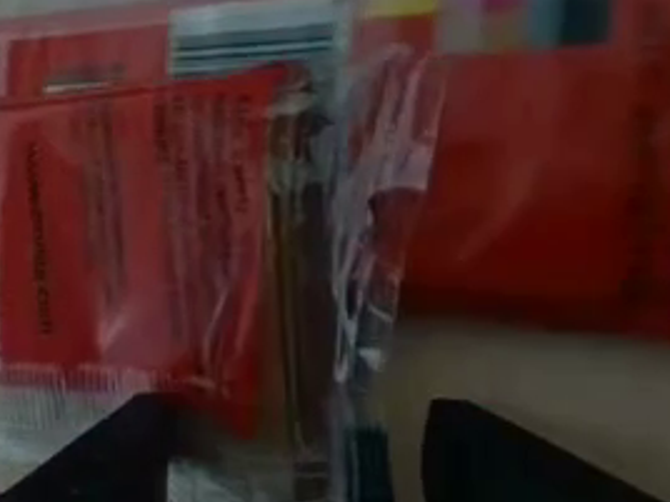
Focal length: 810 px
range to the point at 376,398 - 98 mm
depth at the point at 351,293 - 97 mm
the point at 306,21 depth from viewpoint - 114 mm
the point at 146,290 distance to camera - 99 mm
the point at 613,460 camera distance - 96 mm
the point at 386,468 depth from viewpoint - 98 mm
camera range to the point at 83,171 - 103 mm
